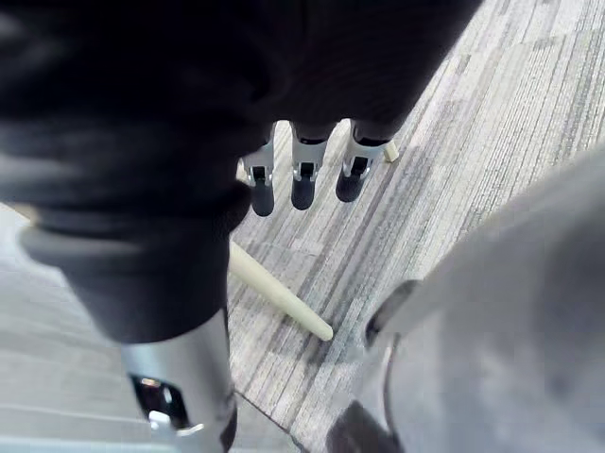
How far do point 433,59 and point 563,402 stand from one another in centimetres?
15.1

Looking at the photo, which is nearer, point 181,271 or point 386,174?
point 181,271

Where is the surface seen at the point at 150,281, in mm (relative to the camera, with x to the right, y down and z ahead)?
(-29, 9, 57)

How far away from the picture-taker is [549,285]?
14.8cm

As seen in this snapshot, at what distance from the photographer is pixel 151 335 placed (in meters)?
0.063

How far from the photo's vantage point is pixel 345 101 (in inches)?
2.84

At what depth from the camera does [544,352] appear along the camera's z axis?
0.135m

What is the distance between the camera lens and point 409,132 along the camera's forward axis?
0.573m

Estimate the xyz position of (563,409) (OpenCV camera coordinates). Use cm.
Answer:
(11.6, 7.4, 11.9)

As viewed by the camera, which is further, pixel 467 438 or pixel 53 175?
pixel 467 438

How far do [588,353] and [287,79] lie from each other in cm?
16.3

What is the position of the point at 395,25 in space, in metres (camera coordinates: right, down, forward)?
(0.020, -0.043, 0.057)

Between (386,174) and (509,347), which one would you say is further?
(386,174)

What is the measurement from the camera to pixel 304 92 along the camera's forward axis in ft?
0.217

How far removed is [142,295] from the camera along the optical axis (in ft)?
0.192

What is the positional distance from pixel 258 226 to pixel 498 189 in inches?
18.92

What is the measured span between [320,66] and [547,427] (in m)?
0.170

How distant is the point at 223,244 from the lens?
0.213 ft

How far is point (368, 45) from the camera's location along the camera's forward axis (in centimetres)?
6.0

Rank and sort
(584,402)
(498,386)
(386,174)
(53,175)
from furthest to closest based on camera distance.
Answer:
(386,174)
(498,386)
(584,402)
(53,175)

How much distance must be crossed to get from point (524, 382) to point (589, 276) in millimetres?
60

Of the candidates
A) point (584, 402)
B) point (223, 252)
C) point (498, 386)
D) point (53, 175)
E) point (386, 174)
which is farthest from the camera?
point (386, 174)

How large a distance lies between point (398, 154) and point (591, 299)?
48.2 cm
